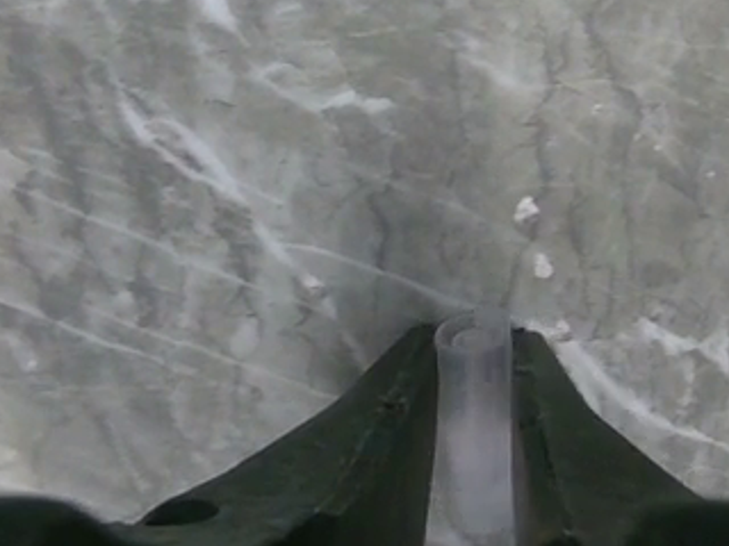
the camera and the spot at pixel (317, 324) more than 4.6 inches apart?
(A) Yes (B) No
A
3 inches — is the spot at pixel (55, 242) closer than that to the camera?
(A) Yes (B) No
B
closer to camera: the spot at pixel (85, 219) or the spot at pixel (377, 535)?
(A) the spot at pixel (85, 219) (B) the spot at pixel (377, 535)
B
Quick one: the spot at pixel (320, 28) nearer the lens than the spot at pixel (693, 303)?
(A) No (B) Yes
B
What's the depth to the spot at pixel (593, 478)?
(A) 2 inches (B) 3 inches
B
